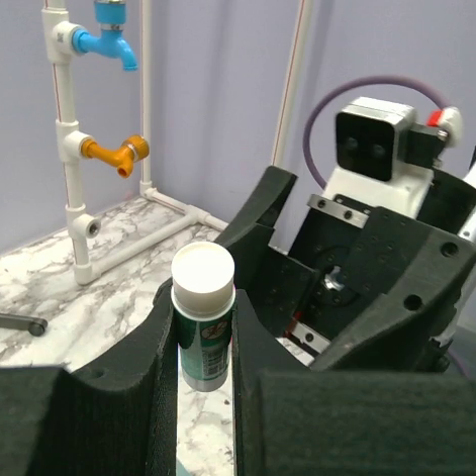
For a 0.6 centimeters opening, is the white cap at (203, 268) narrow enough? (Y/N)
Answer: N
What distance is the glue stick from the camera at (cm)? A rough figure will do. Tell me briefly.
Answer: The depth is 10 centimeters.
